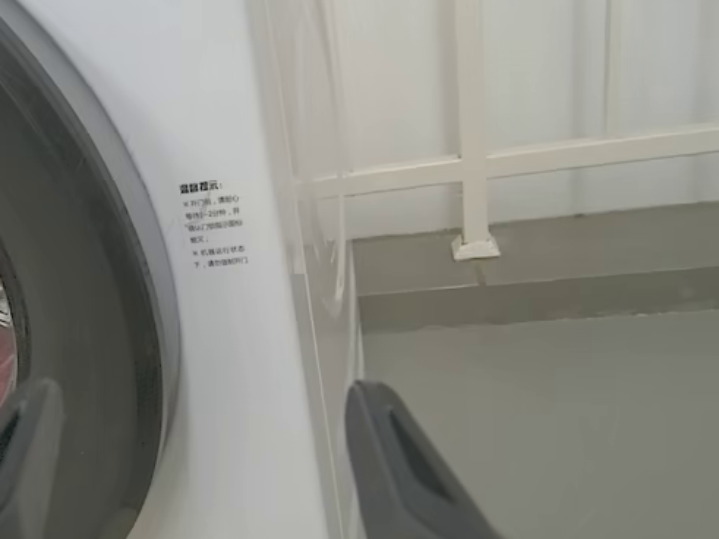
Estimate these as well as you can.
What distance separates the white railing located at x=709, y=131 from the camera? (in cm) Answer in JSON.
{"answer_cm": 116.2}
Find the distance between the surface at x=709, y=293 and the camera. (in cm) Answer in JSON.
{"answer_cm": 115.4}
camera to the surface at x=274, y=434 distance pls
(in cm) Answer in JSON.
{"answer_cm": 40.2}
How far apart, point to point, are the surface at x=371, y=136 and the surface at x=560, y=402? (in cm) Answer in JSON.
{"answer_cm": 48.3}
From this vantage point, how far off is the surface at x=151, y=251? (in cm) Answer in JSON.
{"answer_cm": 34.1}
